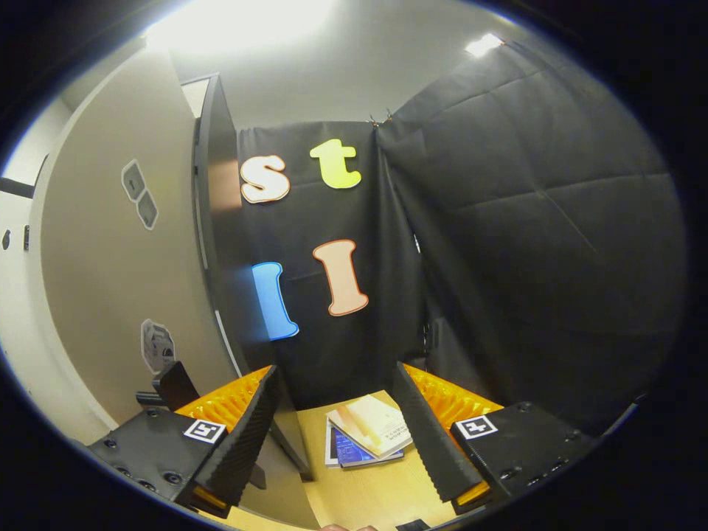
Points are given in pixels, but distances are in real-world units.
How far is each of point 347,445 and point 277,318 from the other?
1.558 feet

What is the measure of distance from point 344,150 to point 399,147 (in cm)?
23.6

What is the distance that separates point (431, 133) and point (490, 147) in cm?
24.9

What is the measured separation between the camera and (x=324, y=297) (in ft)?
2.60

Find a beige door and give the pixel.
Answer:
[112, 295]

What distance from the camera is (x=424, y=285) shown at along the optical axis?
0.90 metres

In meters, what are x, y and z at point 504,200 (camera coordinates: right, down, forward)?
(0.387, -0.189, 0.493)

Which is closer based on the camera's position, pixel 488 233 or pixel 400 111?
pixel 488 233

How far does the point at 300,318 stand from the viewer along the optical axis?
2.458 ft

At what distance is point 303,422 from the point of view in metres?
0.62

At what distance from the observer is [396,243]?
0.92m

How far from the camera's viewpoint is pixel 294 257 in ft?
2.50

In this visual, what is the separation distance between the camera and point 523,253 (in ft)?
1.57

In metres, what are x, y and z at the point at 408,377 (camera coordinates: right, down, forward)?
(0.033, 0.074, 0.123)

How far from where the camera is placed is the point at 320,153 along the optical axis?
85.6 cm

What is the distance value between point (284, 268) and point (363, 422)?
1.924 feet

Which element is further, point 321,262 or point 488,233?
point 321,262

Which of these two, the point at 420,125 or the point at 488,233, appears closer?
the point at 488,233
